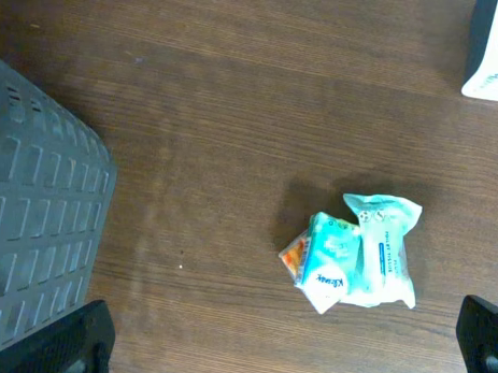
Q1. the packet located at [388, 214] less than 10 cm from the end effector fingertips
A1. no

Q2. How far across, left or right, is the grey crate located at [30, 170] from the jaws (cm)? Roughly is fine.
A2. left by 17 cm

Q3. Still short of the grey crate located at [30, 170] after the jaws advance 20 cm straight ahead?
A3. no

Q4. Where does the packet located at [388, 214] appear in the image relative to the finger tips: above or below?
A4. above

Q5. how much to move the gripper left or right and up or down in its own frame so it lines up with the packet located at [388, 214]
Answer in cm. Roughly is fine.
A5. right by 10 cm, down by 10 cm

